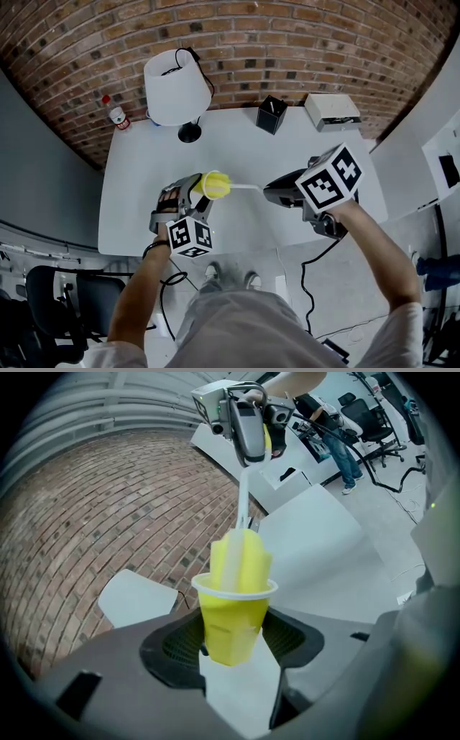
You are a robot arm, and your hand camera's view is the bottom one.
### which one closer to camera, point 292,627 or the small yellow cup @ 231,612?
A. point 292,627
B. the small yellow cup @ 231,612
A

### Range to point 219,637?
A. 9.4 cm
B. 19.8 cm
A

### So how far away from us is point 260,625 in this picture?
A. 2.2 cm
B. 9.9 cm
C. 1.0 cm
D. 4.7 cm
B

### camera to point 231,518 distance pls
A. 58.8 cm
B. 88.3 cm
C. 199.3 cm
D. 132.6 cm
B

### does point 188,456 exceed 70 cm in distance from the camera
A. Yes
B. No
A

